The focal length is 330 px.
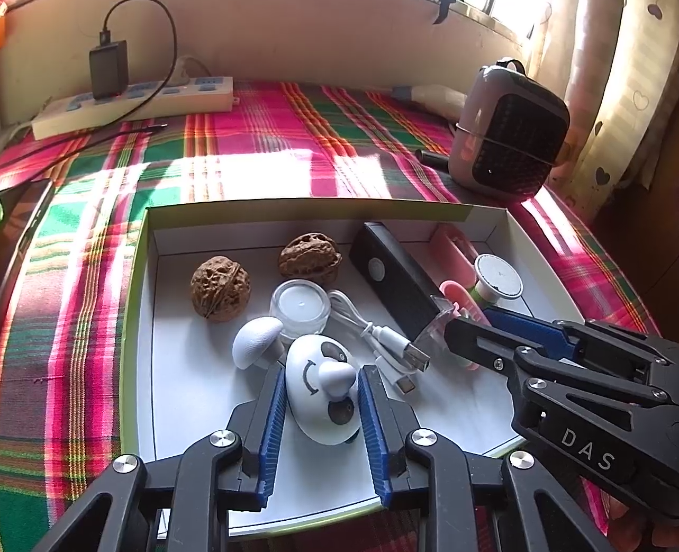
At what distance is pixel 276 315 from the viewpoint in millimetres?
141

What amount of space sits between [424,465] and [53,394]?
0.158 meters

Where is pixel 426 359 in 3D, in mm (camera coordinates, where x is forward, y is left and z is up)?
(140, -39, -37)

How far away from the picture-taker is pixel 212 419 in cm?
11.7

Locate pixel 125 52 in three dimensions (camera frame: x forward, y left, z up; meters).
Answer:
(0.250, 0.242, 0.267)

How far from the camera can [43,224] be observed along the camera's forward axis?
15.9 cm

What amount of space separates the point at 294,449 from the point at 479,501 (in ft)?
0.262

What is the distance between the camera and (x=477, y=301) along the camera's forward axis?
0.176 metres

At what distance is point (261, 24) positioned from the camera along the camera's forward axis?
353 millimetres

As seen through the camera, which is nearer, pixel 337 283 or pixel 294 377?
pixel 294 377

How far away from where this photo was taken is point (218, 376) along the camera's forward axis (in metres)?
0.130

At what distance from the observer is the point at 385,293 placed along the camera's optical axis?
0.175 meters

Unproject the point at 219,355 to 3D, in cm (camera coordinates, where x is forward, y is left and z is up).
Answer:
(13.7, 5.4, -3.6)

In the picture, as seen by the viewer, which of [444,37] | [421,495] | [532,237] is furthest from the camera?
[444,37]

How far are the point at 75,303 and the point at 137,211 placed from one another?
7.8 centimetres

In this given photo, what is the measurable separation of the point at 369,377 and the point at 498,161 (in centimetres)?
26.0

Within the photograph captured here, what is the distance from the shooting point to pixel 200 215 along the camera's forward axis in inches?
6.10

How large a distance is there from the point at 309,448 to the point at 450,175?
283 mm

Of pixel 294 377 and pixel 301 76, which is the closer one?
pixel 294 377

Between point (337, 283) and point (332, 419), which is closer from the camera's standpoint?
point (332, 419)

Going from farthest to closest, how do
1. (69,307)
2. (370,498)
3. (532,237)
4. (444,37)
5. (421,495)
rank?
1. (444,37)
2. (532,237)
3. (69,307)
4. (370,498)
5. (421,495)

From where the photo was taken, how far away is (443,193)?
28.9cm

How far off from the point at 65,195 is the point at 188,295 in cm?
15.8
